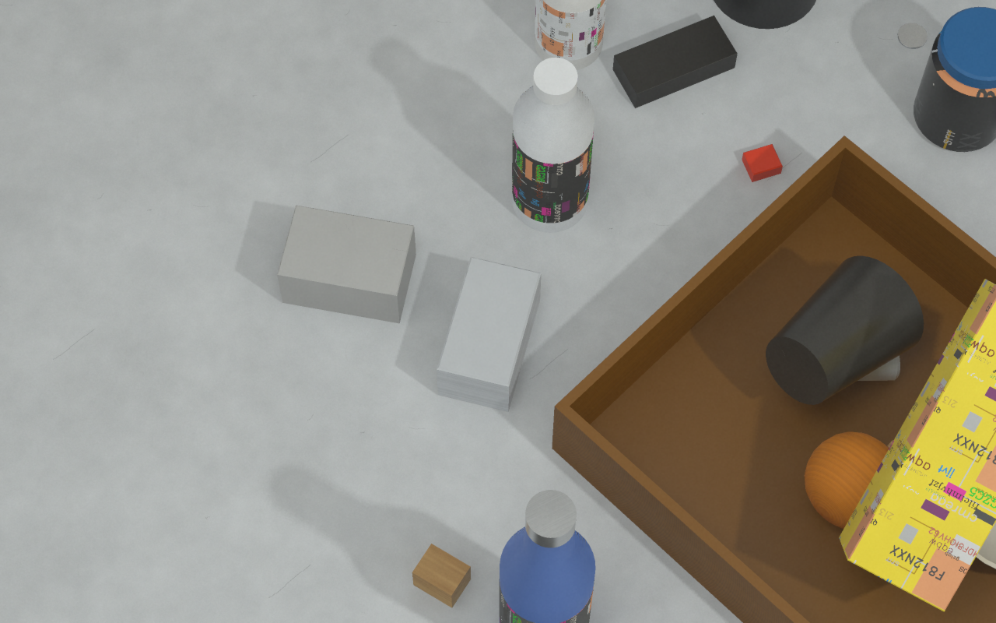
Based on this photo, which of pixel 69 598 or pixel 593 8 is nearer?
pixel 69 598

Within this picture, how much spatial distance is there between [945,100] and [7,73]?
71.2cm

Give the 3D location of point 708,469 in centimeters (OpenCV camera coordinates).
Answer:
(14.8, 11.1, 152.4)

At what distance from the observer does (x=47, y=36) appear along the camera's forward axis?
66.36 inches

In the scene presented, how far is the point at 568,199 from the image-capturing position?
157.0 centimetres

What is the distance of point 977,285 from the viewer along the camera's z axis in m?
1.547

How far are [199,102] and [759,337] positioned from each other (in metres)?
0.464

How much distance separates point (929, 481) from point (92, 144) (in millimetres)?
684

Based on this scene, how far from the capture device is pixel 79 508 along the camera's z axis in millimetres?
1514

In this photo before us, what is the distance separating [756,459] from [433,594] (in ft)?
0.814

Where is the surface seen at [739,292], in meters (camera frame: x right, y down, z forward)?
(0.177, -0.014, 1.585)

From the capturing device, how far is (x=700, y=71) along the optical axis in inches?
65.06

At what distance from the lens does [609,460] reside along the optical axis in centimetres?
145.7

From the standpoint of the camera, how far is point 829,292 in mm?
1482

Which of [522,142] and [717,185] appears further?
[717,185]

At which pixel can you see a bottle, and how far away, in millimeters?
(547, 566), 1303 millimeters

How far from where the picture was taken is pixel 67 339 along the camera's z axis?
5.154 ft
